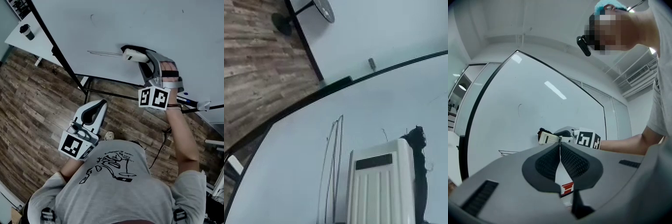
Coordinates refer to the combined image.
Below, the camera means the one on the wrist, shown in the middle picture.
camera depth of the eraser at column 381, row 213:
7.4 cm
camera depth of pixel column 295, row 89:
210.7 cm
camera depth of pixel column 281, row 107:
175.9 cm
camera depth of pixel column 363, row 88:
35.1 cm
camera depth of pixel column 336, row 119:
29.3 cm
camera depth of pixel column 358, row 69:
251.0 cm
